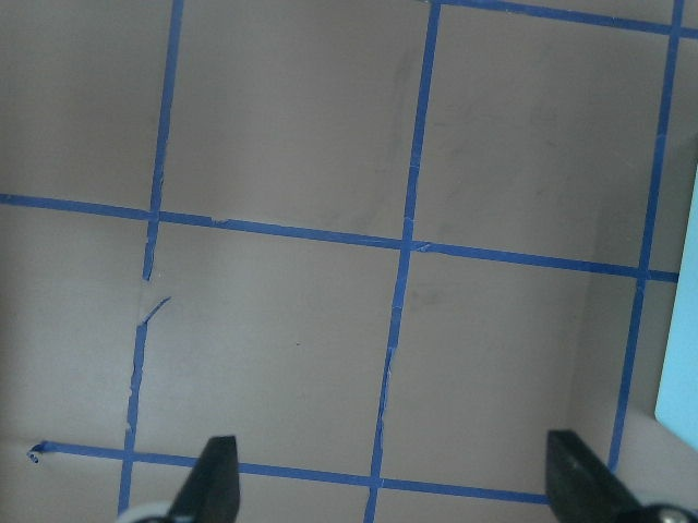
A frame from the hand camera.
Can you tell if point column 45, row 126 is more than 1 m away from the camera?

No.

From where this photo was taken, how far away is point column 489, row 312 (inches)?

19.7 in.

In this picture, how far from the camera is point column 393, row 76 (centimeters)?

48.6 cm.

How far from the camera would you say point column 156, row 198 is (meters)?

0.488 m.

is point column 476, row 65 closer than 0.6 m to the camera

Yes.

